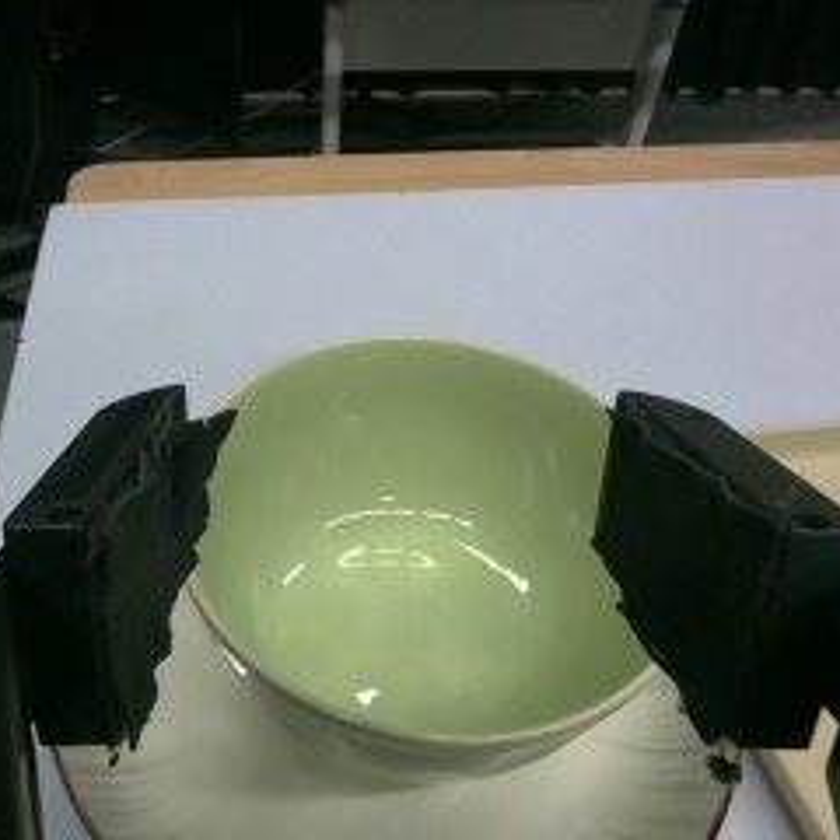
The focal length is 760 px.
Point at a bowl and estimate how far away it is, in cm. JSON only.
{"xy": [404, 589], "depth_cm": 22.6}
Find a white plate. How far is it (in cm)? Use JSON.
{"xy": [222, 778], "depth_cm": 19.6}
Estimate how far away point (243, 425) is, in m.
0.202
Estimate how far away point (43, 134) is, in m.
1.371
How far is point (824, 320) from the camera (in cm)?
37.0
